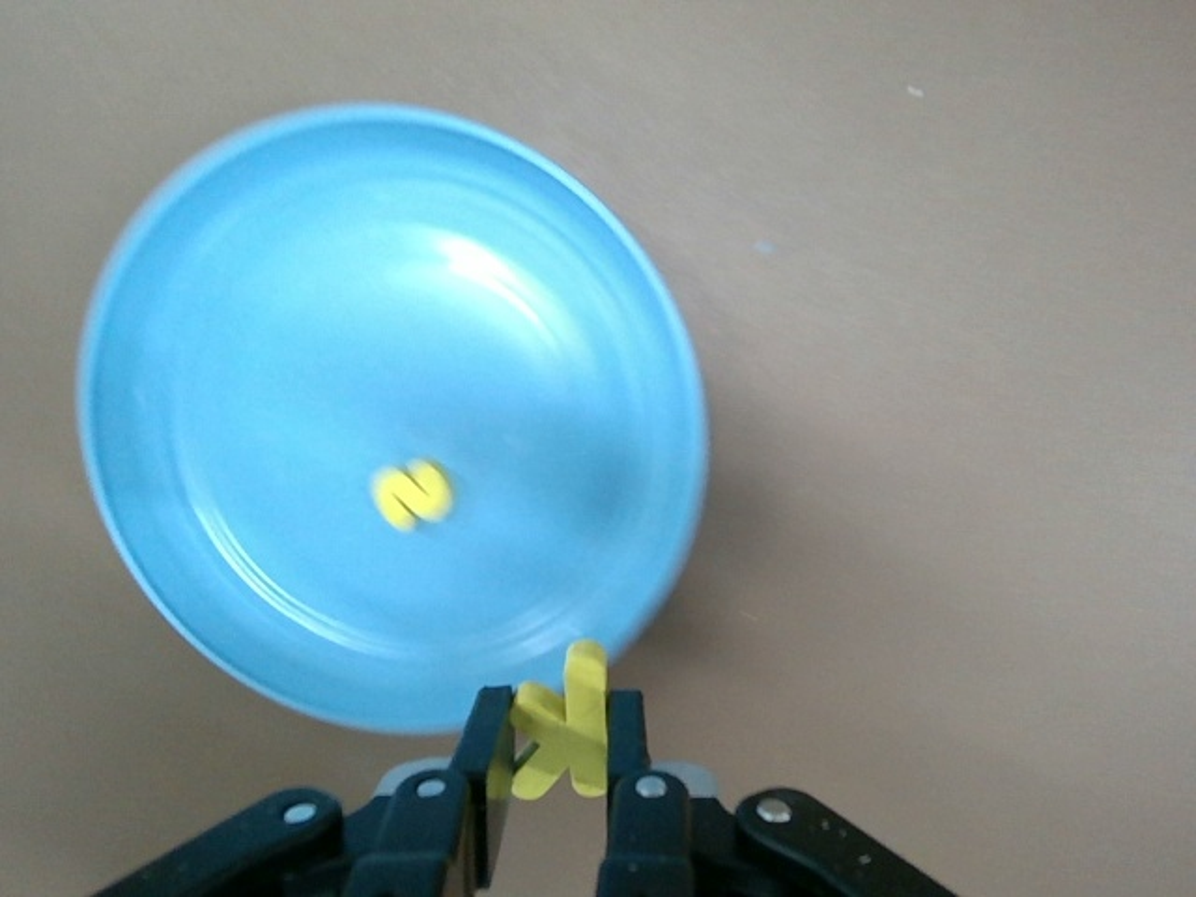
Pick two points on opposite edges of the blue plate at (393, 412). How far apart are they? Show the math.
True size: about 19.4 cm
Edges: (113, 533), (664, 288)
Size in the image = sqrt((664 - 113)^2 + (533 - 288)^2) = 603 px
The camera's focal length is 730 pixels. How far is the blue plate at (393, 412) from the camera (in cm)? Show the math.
Depth = focal length * true size / size in the image = 730 * 19.4 / 603 = 23.5 cm
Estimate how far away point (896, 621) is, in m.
0.256
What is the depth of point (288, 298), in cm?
23.4
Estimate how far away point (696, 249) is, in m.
0.234
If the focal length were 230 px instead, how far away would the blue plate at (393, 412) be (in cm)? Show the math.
Depth = focal length * true size / size in the image = 230 * 19.4 / 603 = 7.4 cm
